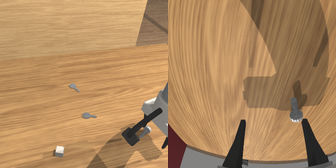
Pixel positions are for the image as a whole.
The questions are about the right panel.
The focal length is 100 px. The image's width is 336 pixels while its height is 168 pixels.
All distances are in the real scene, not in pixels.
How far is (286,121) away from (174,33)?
0.26 m

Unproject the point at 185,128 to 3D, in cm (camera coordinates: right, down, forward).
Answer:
(-23.2, 14.3, 26.6)

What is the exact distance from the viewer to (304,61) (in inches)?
4.51

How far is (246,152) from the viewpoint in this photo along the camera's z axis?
1.024 feet

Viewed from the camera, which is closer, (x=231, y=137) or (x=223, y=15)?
(x=223, y=15)

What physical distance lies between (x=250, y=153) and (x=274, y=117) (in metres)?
0.24

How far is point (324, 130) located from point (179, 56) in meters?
0.37

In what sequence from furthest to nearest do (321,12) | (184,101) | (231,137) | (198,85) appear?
(231,137) → (184,101) → (198,85) → (321,12)

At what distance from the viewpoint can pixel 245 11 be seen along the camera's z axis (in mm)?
91

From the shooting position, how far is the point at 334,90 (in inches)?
5.17

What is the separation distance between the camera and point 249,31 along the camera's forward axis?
0.340 ft

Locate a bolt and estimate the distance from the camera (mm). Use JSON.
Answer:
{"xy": [296, 114], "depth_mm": 147}

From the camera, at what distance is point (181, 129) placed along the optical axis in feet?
0.91

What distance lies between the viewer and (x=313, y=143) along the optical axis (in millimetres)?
80

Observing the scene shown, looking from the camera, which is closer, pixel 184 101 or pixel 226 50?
pixel 226 50

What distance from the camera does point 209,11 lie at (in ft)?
0.30

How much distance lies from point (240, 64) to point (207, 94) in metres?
0.08

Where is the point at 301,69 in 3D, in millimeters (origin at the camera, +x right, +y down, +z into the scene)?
(66, -20, 122)
